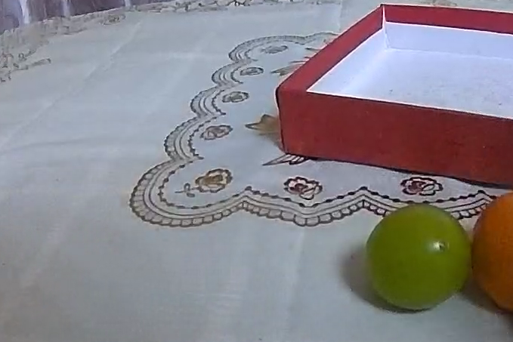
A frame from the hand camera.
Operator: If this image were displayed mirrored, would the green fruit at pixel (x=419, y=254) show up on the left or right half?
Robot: left
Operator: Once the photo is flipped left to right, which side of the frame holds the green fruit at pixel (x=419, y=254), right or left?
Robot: left
